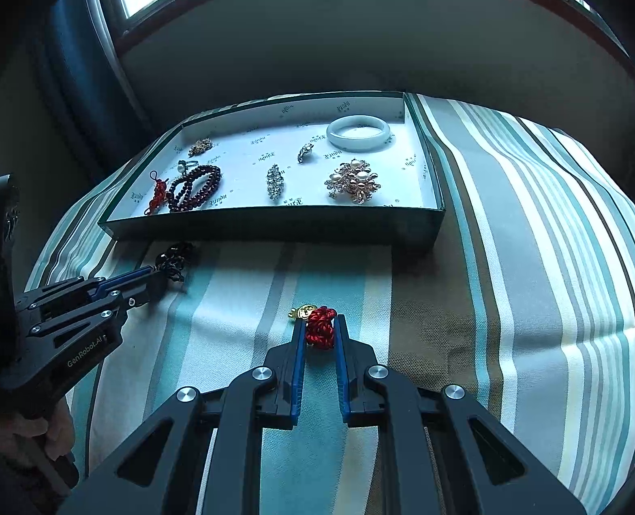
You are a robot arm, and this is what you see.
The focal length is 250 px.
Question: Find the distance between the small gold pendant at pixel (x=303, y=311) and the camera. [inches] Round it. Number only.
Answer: 5

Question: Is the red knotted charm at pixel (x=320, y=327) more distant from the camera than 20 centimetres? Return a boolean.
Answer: False

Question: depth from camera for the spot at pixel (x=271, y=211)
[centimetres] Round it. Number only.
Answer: 15

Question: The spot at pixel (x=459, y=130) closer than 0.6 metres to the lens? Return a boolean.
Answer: True

